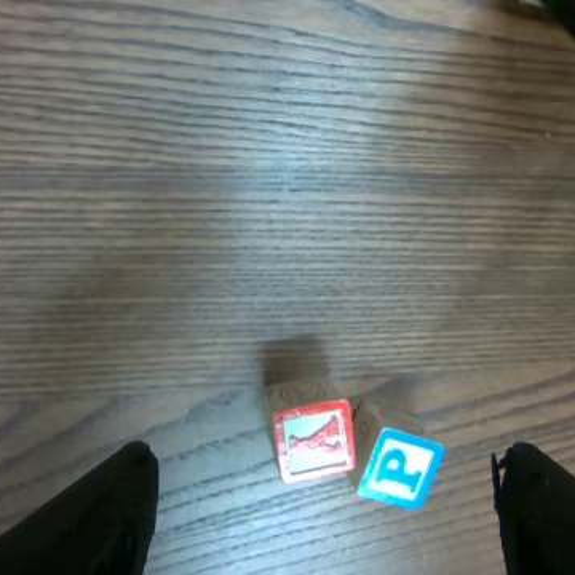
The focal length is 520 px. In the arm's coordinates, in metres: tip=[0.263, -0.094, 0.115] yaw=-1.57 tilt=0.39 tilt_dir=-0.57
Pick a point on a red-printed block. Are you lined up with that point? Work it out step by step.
Red-printed block: pixel (315, 448)
Where the gripper would land: (254, 330)
Error right in the image ≈ 0.021 m
Error up in the image ≈ -0.040 m
Image right, in the arm's axes = (cos(yaw), sin(yaw)) = (cos(-1.57), sin(-1.57)) = (0.001, -1.000)
Image up, in the arm's axes = (-sin(yaw), cos(yaw)) = (1.000, 0.001)
Move = error right × image right + error up × image up = 0.021 × (0.001, -1.000) + (-0.040) × (1.000, 0.001) = (-0.040, -0.021) m
Target = tip + move = (0.263, -0.094) + (-0.040, -0.021) = (0.223, -0.115) m
Distance to move = √((-0.040)² + (-0.021)²) = 0.045 m
Lined up (within 0.02 m)? 0.045 ≥ 0.02, so no
